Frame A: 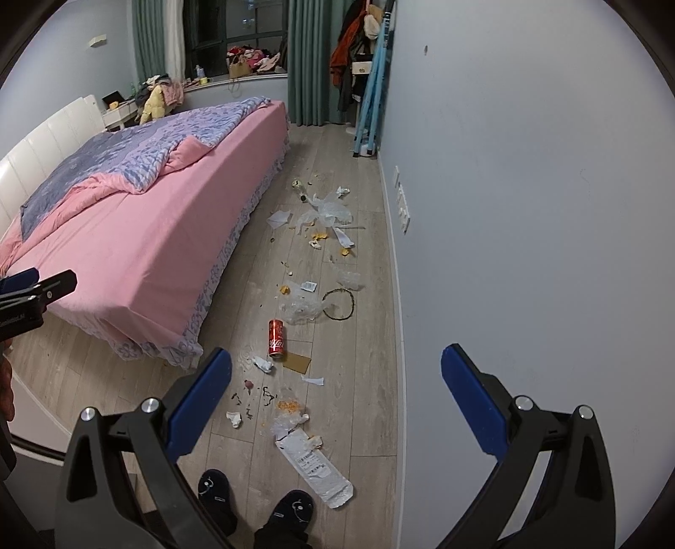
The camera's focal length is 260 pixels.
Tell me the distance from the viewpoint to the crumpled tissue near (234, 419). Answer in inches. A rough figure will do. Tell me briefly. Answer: Close to 27 inches.
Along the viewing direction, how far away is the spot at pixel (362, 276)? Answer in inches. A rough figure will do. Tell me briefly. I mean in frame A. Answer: Roughly 43 inches.
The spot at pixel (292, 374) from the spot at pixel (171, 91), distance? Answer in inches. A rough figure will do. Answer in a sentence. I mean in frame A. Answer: The distance is about 109 inches.
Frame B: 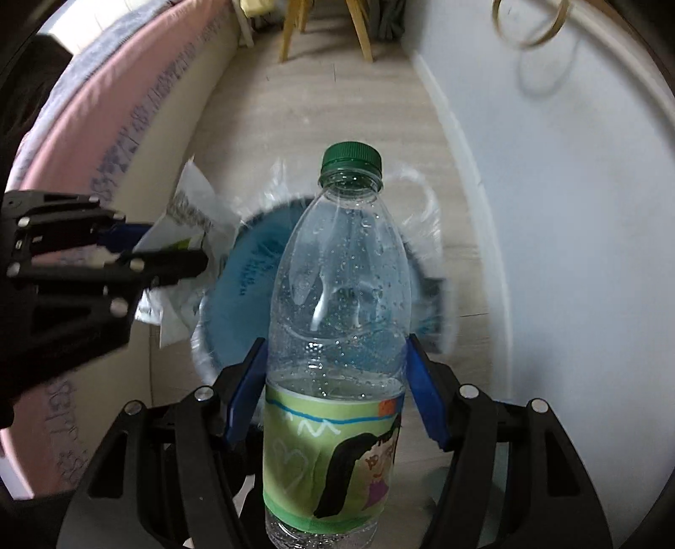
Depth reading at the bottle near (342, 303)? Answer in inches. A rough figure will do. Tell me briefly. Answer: 4 inches from the camera.
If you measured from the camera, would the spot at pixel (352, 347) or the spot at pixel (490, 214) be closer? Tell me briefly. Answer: The spot at pixel (352, 347), by the look of it.
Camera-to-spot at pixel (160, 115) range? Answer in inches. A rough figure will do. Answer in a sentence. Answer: The spot at pixel (160, 115) sits about 18 inches away.
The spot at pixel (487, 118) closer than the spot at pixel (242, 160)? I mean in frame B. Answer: Yes.
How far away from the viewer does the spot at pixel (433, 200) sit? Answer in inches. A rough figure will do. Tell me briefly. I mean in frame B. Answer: Roughly 25 inches.
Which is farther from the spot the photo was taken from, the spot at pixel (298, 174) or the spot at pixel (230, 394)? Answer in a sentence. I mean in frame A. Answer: I think the spot at pixel (298, 174).
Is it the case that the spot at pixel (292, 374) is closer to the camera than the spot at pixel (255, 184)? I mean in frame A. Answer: Yes.
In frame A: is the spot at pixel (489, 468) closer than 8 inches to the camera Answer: No.
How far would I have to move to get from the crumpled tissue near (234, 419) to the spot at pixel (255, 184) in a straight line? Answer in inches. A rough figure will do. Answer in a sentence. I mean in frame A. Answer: I get 46 inches.
